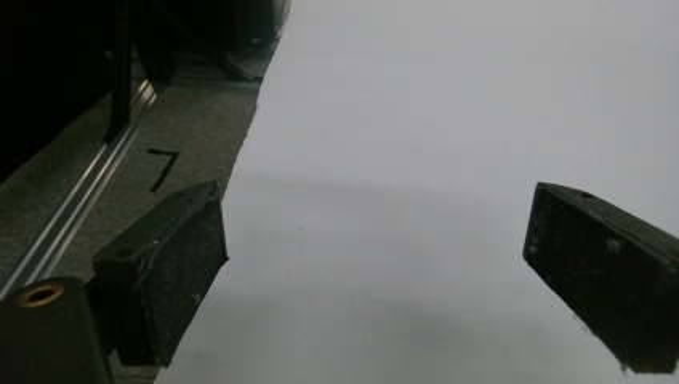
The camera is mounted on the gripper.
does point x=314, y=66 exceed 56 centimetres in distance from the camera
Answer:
no
